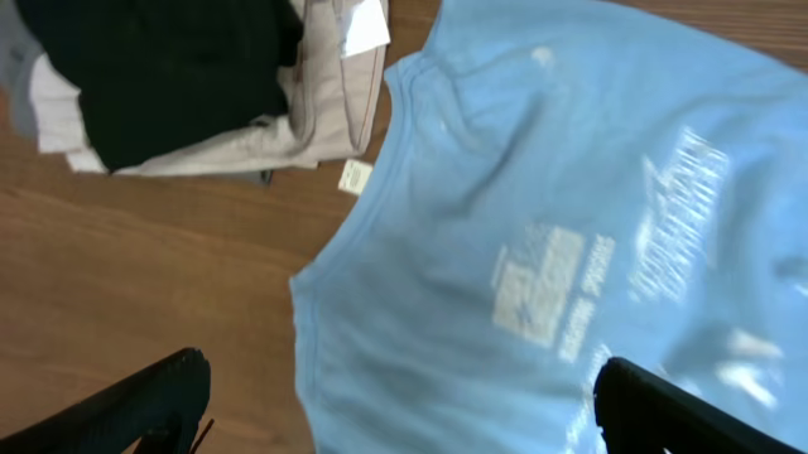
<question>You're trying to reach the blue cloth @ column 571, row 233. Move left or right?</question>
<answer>right</answer>
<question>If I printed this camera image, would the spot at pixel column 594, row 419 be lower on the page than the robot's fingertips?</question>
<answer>yes</answer>
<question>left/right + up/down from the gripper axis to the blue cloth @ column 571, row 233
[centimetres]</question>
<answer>12.5 cm to the right and 6.7 cm down</answer>
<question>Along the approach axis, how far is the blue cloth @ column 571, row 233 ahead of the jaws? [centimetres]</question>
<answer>20.5 cm</answer>
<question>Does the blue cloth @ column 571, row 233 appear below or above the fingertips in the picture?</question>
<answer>above</answer>
